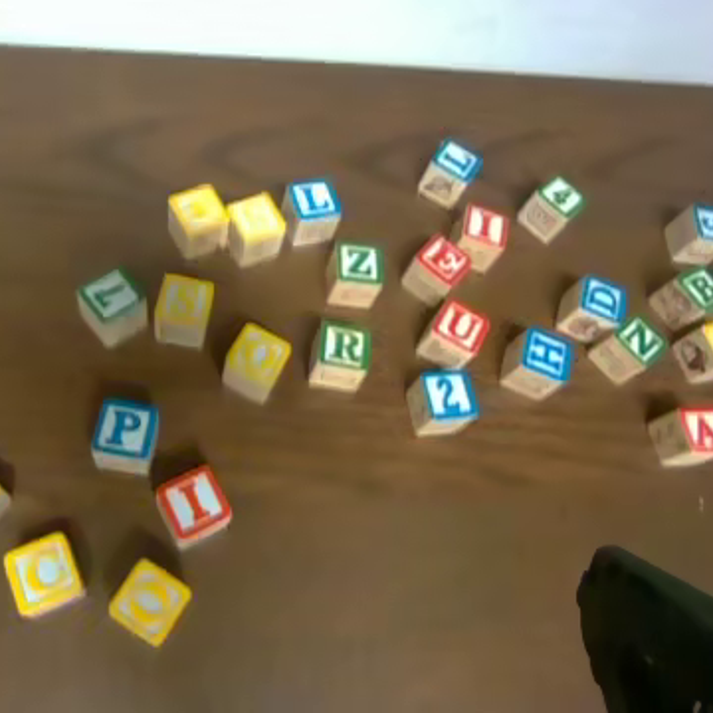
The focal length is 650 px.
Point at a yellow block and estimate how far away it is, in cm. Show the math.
Location: (44, 575)
Edges: (32, 543), (53, 607)
Apparent size = √((53 − 32)² + (607 − 543)²) = 67 px
Actual size ≈ 3.2 cm
Depth = focal length × actual size / apparent size = 650 × 3.2 / 67 = 31.0 cm
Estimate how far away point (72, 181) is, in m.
0.434
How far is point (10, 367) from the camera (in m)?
0.374
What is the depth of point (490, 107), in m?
0.526
